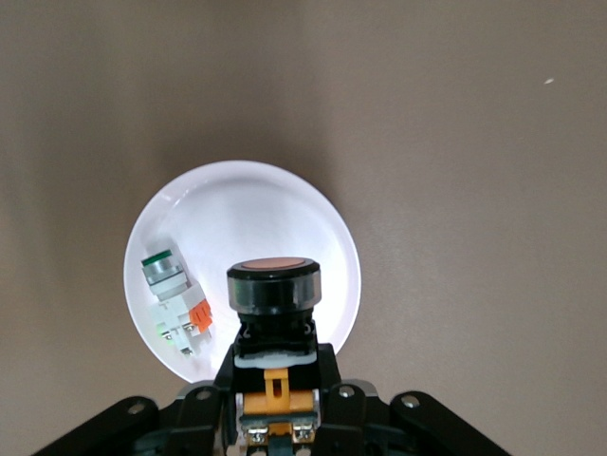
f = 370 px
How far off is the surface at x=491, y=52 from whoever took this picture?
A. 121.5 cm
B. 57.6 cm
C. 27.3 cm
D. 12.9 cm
C. 27.3 cm
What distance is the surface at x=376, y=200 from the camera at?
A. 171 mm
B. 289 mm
B. 289 mm
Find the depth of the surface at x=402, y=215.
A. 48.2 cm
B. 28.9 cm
B. 28.9 cm
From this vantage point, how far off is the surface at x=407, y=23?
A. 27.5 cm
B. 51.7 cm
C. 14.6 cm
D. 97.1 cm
A. 27.5 cm
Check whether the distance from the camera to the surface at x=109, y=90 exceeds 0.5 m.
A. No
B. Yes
A. No
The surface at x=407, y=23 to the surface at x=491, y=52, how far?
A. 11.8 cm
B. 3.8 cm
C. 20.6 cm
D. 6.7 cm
D. 6.7 cm
